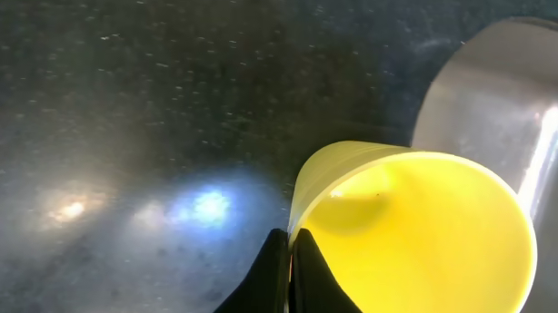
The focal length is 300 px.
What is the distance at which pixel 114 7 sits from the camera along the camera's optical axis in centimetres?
12.5

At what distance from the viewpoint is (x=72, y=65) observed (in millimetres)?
122

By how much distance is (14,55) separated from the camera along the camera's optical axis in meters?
0.114

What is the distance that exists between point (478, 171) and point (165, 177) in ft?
0.432

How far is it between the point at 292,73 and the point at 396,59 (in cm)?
6.7

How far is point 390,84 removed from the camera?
6.97 inches

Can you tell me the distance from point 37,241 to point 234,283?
0.322 feet

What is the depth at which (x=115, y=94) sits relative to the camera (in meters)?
0.131

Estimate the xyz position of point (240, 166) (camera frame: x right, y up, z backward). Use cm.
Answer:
(-2.1, -0.5, -15.6)

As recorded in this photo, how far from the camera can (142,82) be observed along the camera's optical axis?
0.134 meters

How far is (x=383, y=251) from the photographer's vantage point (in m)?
0.150

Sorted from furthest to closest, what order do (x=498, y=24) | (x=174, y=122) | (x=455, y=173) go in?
(x=498, y=24), (x=174, y=122), (x=455, y=173)

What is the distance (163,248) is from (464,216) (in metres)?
0.141

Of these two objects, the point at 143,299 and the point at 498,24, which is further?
the point at 498,24

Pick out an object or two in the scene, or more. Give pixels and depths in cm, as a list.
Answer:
- yellow cup (416, 230): 14.5 cm

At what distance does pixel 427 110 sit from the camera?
0.620ft

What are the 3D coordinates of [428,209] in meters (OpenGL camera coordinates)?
(0.071, -0.025, -0.141)

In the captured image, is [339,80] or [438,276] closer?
[438,276]
